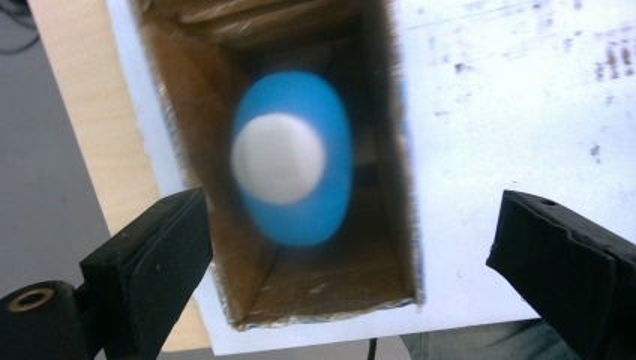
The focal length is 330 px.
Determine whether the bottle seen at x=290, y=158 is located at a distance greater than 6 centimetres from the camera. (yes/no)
yes
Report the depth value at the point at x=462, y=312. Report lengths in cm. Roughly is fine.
33 centimetres
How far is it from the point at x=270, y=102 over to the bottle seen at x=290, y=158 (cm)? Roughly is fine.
3 centimetres
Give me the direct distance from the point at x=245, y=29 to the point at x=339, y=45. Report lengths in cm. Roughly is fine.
11 centimetres
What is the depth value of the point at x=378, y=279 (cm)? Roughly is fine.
18 centimetres
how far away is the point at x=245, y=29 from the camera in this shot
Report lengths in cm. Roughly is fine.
20 centimetres
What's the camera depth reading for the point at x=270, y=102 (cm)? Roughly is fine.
13 centimetres
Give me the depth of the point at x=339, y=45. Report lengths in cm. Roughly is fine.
28 centimetres
